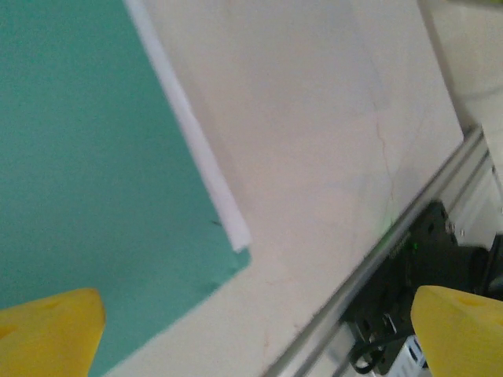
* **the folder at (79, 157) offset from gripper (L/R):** left 9 centimetres
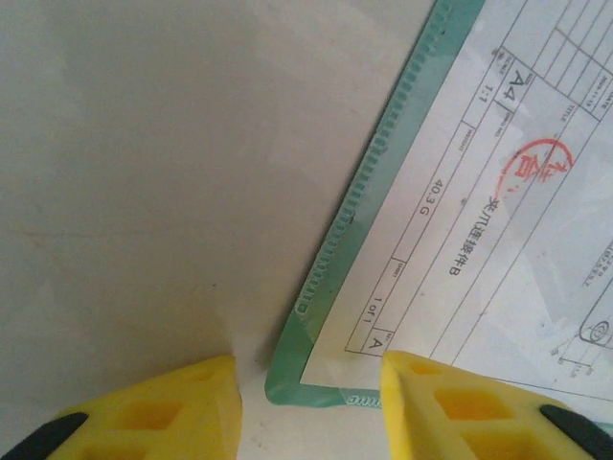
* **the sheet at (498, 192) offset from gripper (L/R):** right 5 centimetres
